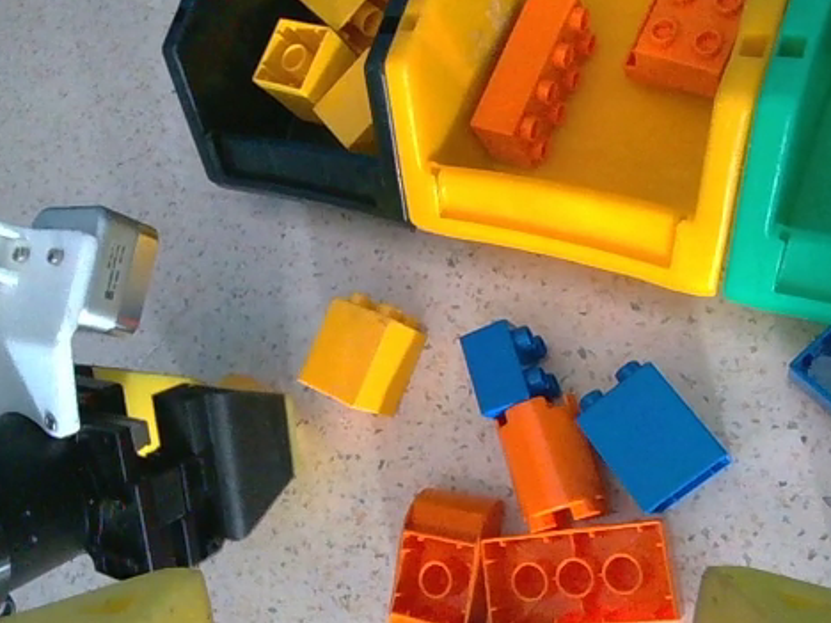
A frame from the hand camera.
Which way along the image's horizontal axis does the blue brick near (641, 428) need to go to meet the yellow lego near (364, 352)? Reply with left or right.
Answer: left
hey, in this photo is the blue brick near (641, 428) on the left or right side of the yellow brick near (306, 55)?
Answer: right
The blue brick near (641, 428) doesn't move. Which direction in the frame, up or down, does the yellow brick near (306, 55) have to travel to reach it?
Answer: down
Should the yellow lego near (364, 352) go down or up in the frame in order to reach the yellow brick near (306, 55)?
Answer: up
